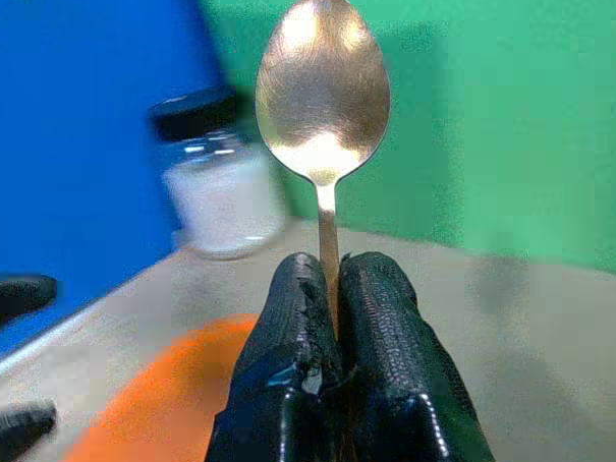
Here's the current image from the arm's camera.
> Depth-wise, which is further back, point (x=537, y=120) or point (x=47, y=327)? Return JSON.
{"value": "point (x=47, y=327)"}
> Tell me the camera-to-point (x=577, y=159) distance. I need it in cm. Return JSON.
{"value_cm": 25.8}
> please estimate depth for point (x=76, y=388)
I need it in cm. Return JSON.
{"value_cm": 32.7}
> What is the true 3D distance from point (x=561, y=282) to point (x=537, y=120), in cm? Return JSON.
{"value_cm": 12.4}
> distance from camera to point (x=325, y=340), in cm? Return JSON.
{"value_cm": 6.8}
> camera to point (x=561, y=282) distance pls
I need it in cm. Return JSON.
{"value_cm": 30.6}
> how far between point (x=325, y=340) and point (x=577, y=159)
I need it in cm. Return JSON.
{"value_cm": 25.9}
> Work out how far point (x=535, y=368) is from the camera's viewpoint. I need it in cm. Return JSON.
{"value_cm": 25.4}
